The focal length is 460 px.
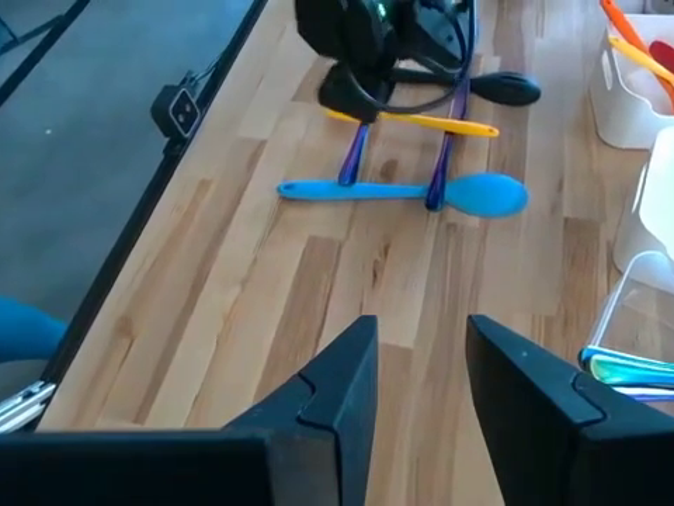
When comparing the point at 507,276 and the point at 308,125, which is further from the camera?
the point at 308,125

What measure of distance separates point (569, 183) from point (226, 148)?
405mm

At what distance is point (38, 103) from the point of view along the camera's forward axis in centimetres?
199.1

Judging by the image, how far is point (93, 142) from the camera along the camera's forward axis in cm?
183.3

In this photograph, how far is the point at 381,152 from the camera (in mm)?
538

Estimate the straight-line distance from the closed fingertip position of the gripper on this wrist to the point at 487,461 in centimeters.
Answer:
31.6

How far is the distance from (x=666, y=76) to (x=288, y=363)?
20.26 inches

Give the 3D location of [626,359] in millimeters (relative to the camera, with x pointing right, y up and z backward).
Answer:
(213, -78, -313)

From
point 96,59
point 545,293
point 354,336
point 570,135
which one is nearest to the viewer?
point 354,336

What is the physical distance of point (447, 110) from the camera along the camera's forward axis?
1.833ft

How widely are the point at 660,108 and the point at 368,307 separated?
43.6cm

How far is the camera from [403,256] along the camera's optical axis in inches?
18.39

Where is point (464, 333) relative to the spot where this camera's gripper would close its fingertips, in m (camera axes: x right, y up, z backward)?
(0.098, -0.058, -0.312)

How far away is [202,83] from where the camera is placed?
62.8 cm

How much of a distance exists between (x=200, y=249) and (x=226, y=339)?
0.360ft

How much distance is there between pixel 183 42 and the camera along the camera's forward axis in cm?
209.9

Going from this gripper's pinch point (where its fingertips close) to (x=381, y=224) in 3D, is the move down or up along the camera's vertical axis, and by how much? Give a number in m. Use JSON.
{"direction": "up", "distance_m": 0.050}

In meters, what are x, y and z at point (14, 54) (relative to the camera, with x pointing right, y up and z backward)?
(-1.435, 0.890, -2.180)

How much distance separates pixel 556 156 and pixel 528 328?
218mm

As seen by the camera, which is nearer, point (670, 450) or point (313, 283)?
point (670, 450)

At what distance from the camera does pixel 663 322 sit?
15.57 inches

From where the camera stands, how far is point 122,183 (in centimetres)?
171.0

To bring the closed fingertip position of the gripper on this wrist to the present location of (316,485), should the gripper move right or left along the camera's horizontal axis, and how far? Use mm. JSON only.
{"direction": "left", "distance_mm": 24}

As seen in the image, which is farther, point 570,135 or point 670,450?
point 570,135

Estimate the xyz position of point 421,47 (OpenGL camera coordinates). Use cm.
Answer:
(7.2, 17.3, -37.7)

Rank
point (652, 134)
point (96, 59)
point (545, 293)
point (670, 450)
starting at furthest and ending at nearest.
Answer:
1. point (96, 59)
2. point (652, 134)
3. point (545, 293)
4. point (670, 450)

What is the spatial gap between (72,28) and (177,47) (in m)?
0.565
